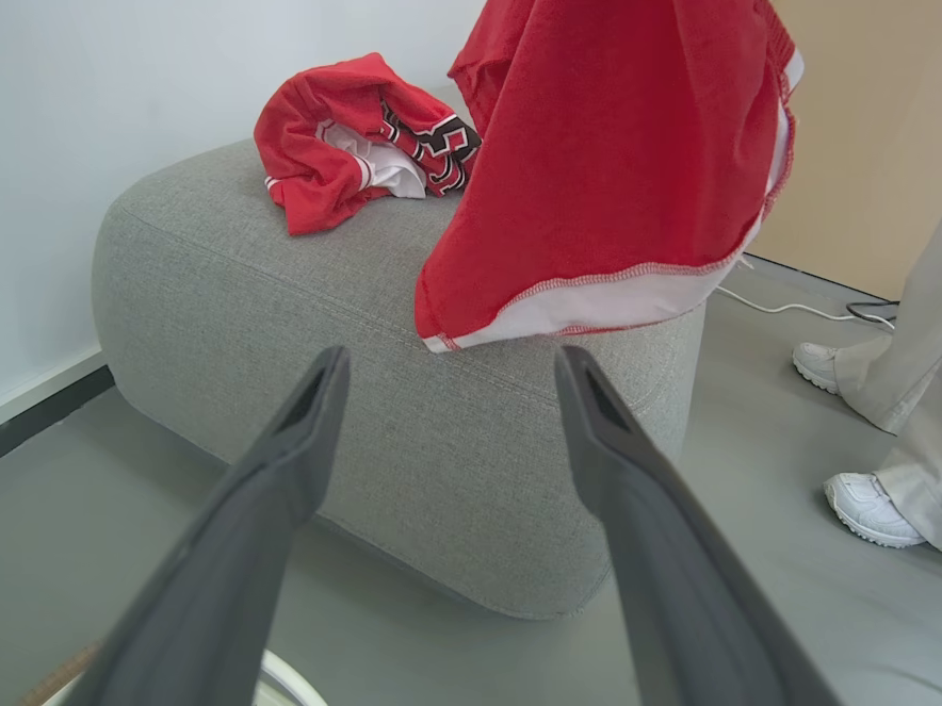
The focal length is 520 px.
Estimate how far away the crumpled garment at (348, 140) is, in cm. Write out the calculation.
Physical size ≈ 16.3 cm
Edges: (263, 166), (453, 109)
Apparent size = √((453 − 263)² + (166 − 109)²) = 198 px
Depth = focal length × physical size ÷ apparent size = 520 × 16.3 ÷ 198 = 42.8 cm
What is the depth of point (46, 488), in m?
0.545
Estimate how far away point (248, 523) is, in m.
0.071
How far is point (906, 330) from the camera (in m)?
0.710
